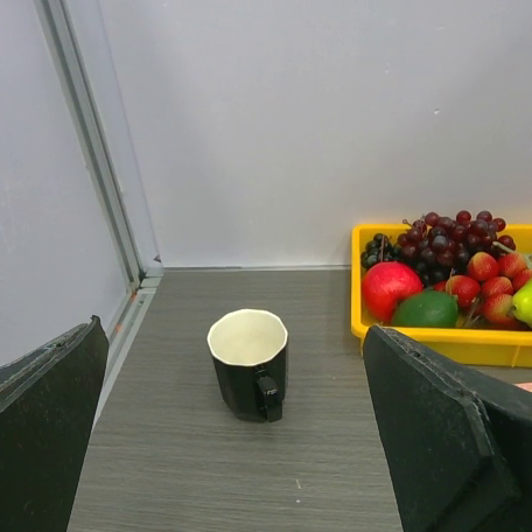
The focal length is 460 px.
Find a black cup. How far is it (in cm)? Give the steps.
Position in the image: (249, 341)
Edge pixels: (247, 309), (247, 419)
Span in the image = 419 - 309 = 110 px
Physical span ≈ 11.9 cm
Depth = focal length · physical span / span in the image = 460 · 11.9 / 110 = 49.8 cm
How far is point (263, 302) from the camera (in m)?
0.689
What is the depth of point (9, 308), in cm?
51.3
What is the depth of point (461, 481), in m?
0.086
